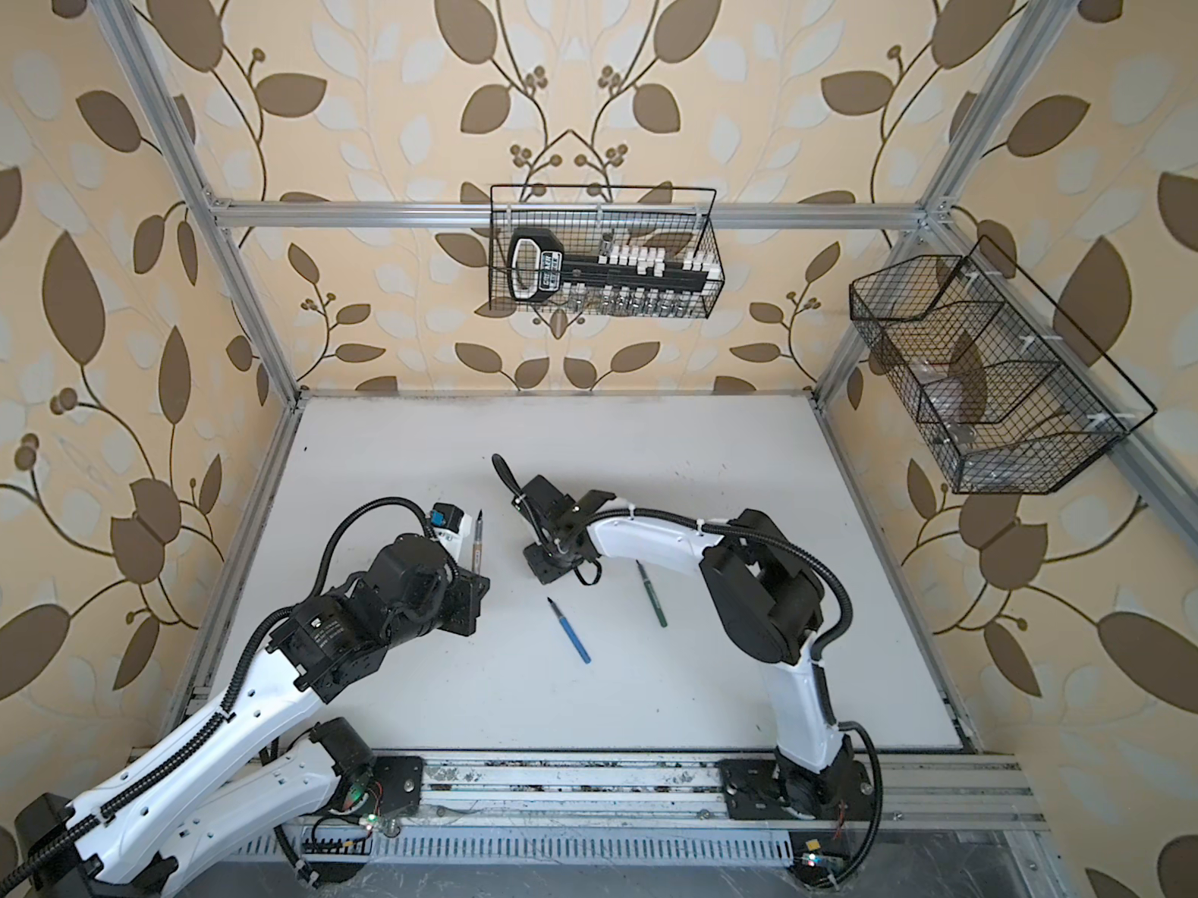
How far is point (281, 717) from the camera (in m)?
0.467
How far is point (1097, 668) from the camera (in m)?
0.667
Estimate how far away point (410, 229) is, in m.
0.971
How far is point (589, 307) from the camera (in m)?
0.892
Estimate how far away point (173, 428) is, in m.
0.873
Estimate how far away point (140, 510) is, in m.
0.796
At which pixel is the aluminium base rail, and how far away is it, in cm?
(757, 795), 72.7 cm
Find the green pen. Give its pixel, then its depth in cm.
(664, 623), 89.9 cm
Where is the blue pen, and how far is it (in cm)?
(570, 632), 88.5 cm
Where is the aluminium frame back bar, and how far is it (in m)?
(221, 214), 0.930 m
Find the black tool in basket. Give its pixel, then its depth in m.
(539, 266), 0.846 m
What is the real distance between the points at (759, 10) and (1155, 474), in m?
0.711
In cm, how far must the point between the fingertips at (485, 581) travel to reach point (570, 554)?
12.1
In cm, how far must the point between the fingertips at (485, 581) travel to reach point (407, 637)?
18.0
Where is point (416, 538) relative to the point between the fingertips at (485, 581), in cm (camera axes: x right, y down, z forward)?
-5.8, -8.4, -17.2
